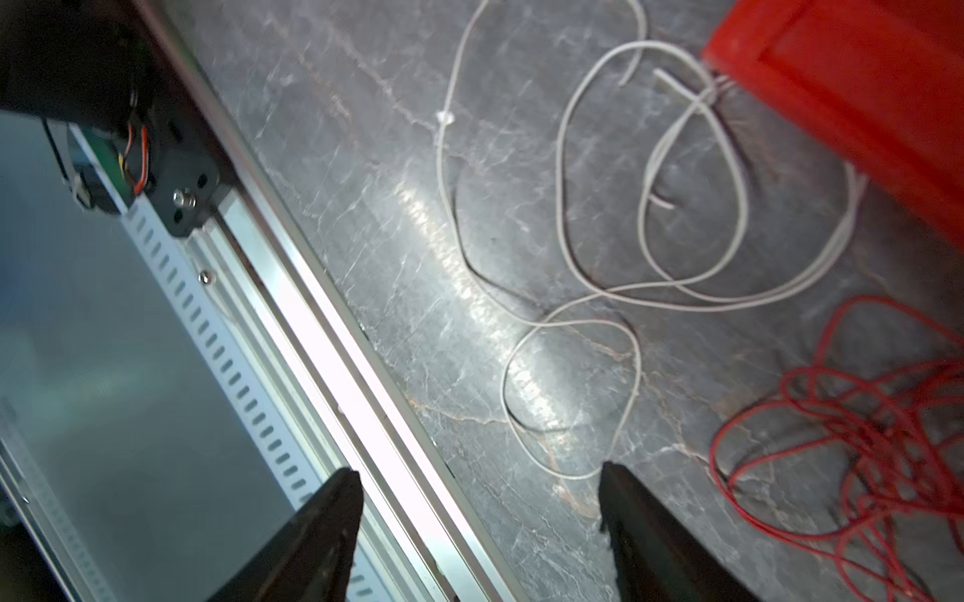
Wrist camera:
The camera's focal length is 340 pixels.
Q: How far away along the pointing direction is the red bin at 861,104 from the gripper fingertips? Use cm.
A: 4.9
Q: Before approaching the red bin at 861,104, how far must I move horizontally and vertically to be lined up? Use cm. Use signs: + is right and up.
A: 11.1, 9.0
